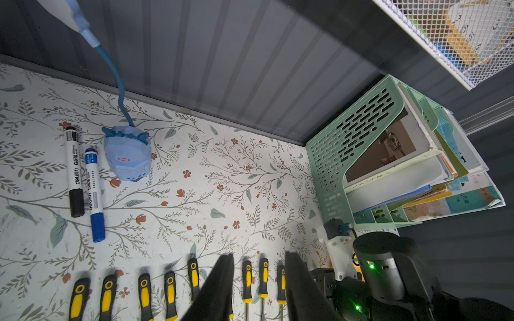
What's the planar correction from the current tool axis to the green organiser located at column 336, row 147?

right by 210 millimeters, then down by 98 millimeters

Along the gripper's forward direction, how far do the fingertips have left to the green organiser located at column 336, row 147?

374 millimeters

